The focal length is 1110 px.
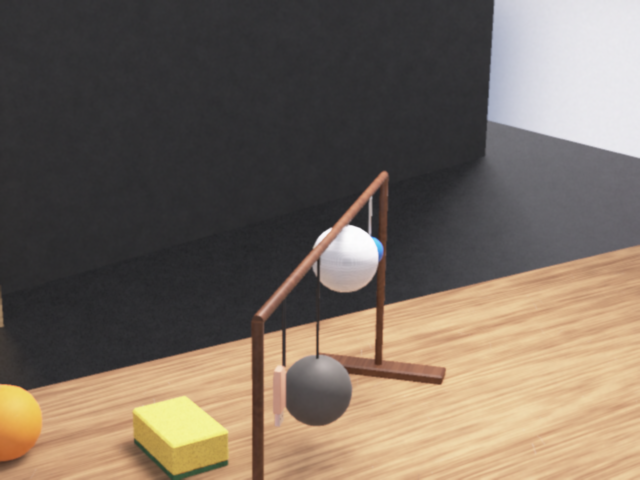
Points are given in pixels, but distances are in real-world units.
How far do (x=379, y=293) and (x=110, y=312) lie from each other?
2.58 m

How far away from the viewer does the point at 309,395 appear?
1012 mm

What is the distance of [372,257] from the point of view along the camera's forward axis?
109.6cm

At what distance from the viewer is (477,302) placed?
1.58m

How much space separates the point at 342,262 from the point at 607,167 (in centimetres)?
505.3

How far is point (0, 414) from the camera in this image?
109.1cm

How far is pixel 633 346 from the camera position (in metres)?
1.44

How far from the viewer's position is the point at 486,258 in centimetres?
438.5

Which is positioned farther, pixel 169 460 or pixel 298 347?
pixel 298 347

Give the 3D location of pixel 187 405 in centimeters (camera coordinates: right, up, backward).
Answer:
(-13.9, -17.3, -116.5)

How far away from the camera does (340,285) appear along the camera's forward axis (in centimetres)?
109.5

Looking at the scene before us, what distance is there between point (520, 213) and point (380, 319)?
12.437ft

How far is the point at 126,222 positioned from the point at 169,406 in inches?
124.92

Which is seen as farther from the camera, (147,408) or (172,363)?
(172,363)

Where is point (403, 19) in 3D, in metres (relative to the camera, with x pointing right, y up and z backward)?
(0.398, 1.051, -5.300)

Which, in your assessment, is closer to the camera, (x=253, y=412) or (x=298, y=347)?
(x=253, y=412)

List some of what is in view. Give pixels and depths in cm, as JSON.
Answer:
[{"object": "ball", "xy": [317, 390], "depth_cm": 101.2}, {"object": "plug", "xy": [279, 394], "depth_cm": 91.2}]

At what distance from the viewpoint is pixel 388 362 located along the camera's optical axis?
1.35m
